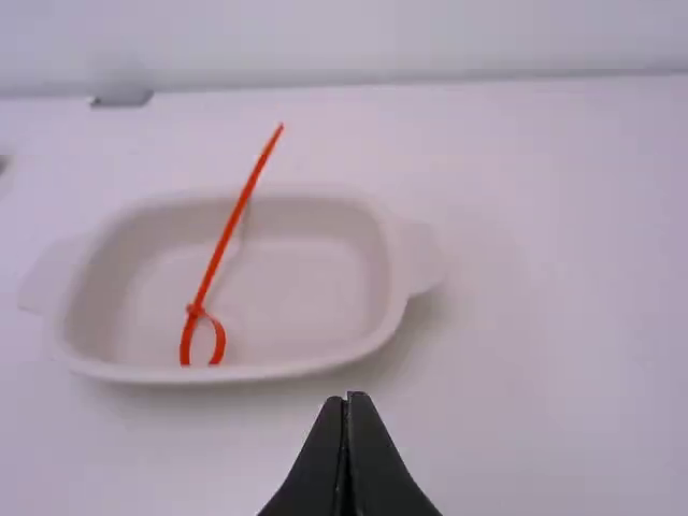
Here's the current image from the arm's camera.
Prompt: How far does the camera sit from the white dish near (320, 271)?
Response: 29.2 cm.

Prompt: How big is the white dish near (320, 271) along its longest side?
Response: 24.2 cm.

